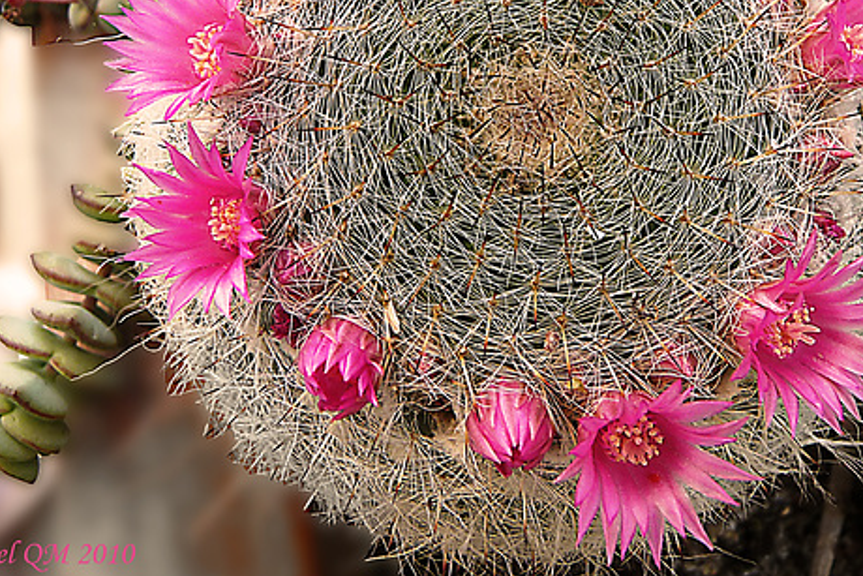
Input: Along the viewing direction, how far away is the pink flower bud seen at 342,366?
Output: I'd say 136 millimetres.
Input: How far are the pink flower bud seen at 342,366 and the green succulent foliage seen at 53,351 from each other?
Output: Estimated: 60 millimetres.
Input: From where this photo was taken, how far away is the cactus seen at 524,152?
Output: Somewhere near 140 millimetres.
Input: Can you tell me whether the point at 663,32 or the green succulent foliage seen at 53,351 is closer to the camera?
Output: The point at 663,32, I think.
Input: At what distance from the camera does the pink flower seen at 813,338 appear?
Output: Its depth is about 138 millimetres.
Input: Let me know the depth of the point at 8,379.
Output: 171 millimetres from the camera.
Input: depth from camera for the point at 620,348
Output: Looks like 139 millimetres.
